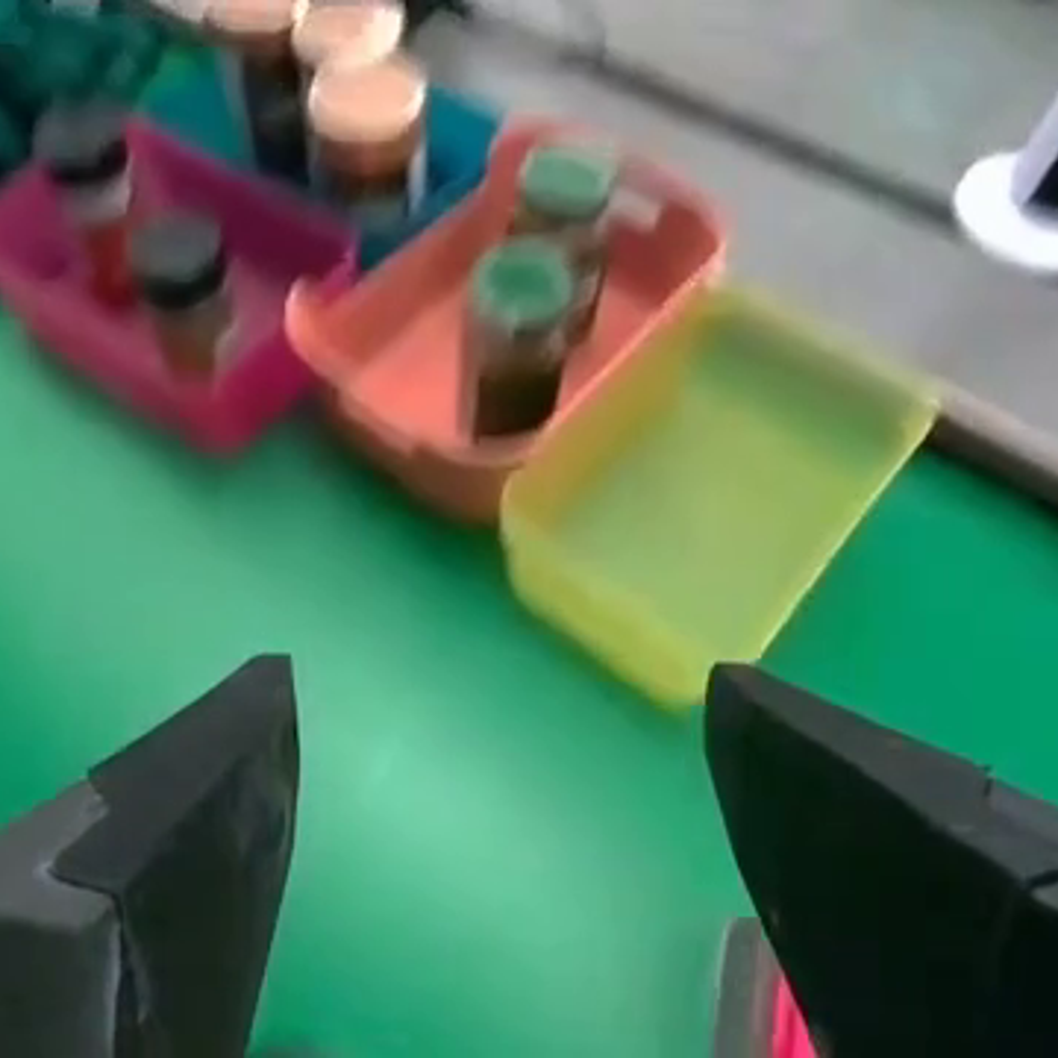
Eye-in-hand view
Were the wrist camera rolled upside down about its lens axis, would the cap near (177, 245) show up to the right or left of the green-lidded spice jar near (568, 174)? right
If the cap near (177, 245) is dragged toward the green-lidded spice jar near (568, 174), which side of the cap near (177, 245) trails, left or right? left
